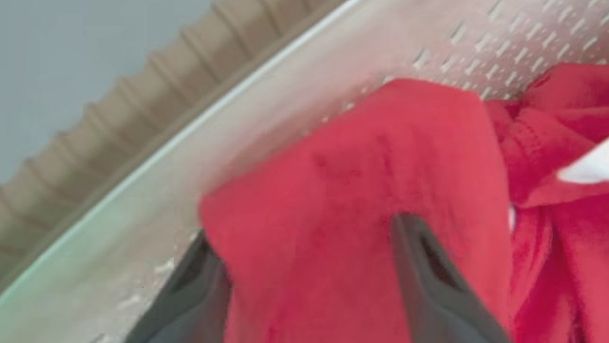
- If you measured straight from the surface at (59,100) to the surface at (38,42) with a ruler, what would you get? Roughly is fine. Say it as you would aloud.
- Four centimetres.
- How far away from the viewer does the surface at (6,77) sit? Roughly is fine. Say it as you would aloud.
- Twenty-nine centimetres.
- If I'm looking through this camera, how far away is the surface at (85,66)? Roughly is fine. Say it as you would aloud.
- Twenty-nine centimetres.
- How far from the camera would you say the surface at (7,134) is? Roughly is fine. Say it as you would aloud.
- Twenty-nine centimetres.
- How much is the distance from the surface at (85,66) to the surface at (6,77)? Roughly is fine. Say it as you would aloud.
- Five centimetres.
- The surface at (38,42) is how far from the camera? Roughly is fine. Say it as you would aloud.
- Thirty centimetres.
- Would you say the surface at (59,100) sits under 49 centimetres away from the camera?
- Yes.
